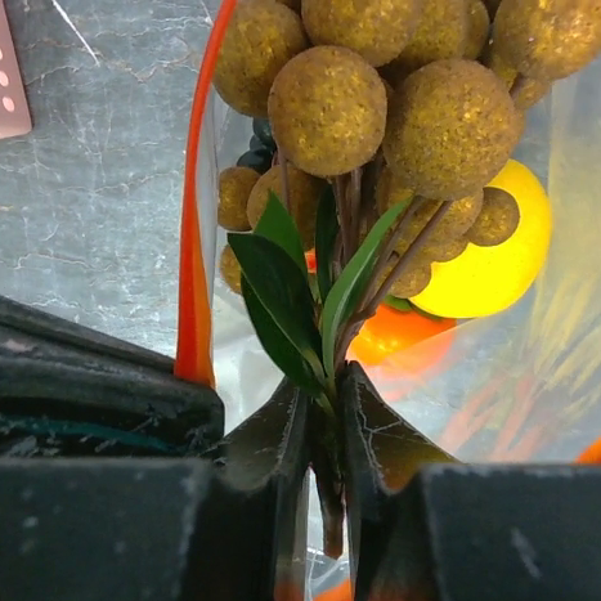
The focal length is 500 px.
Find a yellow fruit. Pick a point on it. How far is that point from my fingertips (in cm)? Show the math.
Where the fingertips would meet: at (326, 367), depth ~ 14.9 cm
Yellow fruit: at (375, 28), depth ~ 9.2 cm
Ahead = object depth - fingertip depth = 9.2 - 14.9 = -5.7 cm
Right of the fingertips ~ 1.0 cm
Down from the fingertips ~ -6.9 cm
Straight-line distance = sqrt(ahead**2 + right**2 + down**2) = sqrt((-5.7)**2 + 1.0**2 + (-6.9)**2) = 9.0 cm
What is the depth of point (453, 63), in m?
0.097
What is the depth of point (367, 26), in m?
0.092
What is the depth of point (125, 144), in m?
0.324
